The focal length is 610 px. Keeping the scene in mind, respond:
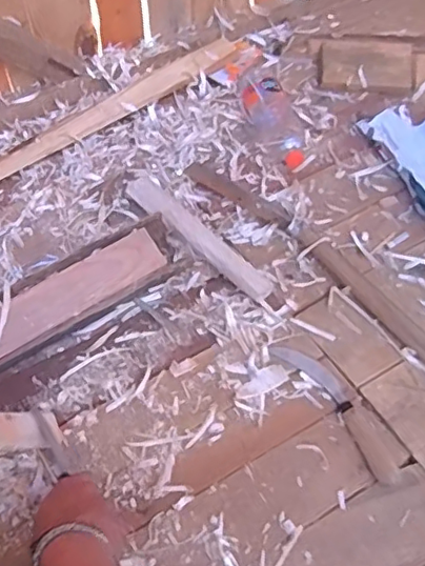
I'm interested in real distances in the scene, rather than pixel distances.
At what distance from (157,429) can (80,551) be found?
25.9 centimetres

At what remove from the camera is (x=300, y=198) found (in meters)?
0.935

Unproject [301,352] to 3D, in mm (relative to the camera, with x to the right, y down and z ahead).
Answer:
(104, 86, 790)

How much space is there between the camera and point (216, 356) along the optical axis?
2.551 ft

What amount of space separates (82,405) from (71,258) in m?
0.189

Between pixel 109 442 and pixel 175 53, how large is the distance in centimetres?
71.6

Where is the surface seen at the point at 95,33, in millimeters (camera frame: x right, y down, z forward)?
(-210, -438, 1022)

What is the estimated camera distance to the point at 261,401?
0.748m

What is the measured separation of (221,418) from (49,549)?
11.77 inches

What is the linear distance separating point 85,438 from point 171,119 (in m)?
0.560

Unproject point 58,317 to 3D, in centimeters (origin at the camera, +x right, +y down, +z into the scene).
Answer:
(-19.6, 4.2, 73.5)

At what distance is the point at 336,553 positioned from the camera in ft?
2.195

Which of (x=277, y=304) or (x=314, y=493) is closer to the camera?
(x=314, y=493)

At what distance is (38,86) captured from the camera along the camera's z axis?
0.996 metres

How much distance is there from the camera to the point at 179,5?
1.079 meters

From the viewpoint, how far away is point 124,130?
0.986 m

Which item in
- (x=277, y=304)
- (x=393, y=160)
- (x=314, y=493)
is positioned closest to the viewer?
(x=314, y=493)

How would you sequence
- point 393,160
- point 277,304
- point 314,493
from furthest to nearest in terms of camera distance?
point 393,160
point 277,304
point 314,493

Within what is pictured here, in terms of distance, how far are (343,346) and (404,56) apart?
0.599 metres

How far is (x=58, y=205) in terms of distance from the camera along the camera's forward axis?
0.892 meters

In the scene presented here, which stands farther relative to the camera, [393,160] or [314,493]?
[393,160]

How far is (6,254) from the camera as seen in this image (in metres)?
0.838
